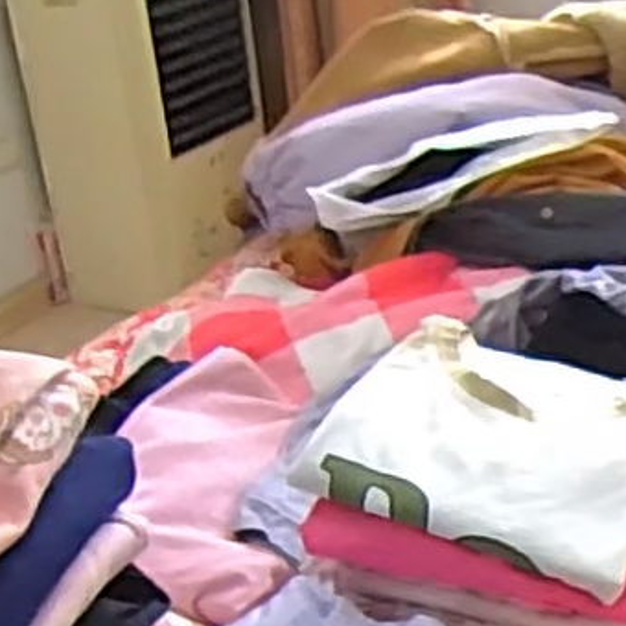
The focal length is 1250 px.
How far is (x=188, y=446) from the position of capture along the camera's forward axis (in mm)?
1157

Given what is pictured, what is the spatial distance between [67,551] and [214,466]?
1.353ft

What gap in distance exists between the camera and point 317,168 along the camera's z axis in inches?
61.74

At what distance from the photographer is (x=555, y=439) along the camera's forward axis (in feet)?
2.32

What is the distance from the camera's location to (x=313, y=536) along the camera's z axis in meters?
0.73

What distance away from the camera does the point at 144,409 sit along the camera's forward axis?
117.8 cm

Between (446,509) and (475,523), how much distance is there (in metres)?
0.02

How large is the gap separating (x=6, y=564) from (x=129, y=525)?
112 millimetres

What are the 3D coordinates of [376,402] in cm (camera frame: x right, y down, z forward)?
(3.9, 5.5, 76.3)

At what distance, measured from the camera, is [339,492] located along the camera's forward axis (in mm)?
716

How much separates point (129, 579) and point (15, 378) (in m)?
0.17

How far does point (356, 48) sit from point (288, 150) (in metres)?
0.20

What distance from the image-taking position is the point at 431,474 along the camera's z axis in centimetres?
69.2

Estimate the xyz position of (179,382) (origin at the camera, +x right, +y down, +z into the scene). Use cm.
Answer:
(-13.1, 6.8, 123.2)

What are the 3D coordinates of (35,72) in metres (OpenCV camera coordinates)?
(-0.561, -0.484, 2.631)

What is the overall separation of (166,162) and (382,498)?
196.0cm

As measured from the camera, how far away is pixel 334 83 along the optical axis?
1.67 metres

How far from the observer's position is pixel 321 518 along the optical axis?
73.1cm
